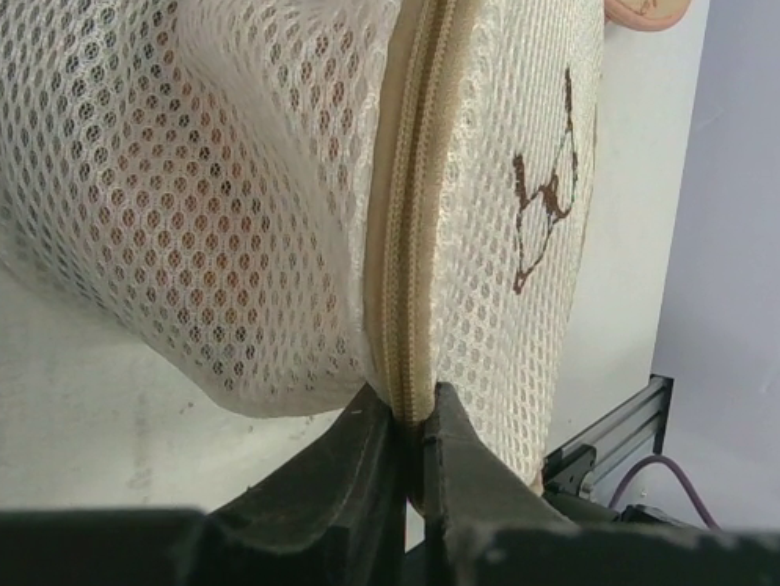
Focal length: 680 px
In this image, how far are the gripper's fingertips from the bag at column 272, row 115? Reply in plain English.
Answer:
Distance from the claw tips to the bag at column 272, row 115 is estimated at 6.4 cm.
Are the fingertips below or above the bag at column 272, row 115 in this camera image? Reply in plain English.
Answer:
The fingertips appear below the bag at column 272, row 115 in the camera image.
